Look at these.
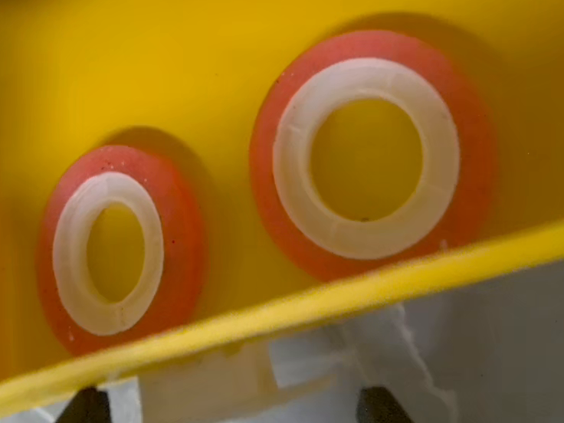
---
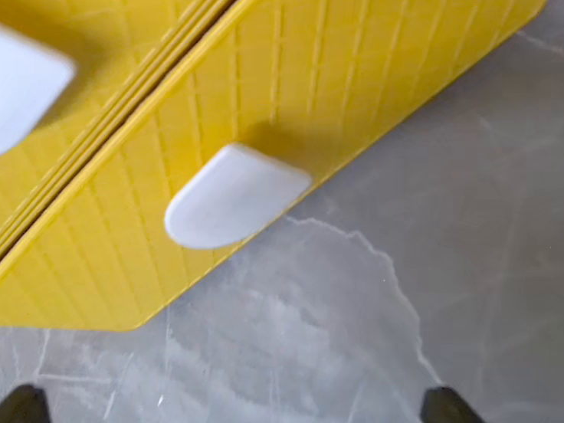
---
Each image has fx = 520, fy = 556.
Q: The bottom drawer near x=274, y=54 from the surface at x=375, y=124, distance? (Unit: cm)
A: 4.5 cm
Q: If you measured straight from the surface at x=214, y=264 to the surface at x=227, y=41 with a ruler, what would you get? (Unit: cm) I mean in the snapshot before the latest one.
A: 5.5 cm
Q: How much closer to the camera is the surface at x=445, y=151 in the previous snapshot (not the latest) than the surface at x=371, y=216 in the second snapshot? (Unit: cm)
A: 4.0 cm
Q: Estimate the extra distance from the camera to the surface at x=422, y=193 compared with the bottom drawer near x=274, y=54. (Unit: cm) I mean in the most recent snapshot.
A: 3.5 cm
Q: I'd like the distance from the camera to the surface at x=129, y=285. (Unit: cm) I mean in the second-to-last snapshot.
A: 14.6 cm
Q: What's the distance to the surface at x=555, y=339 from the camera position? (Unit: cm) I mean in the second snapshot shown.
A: 12.6 cm
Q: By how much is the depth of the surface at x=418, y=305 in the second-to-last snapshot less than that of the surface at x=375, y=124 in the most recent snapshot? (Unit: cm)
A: 2.9 cm
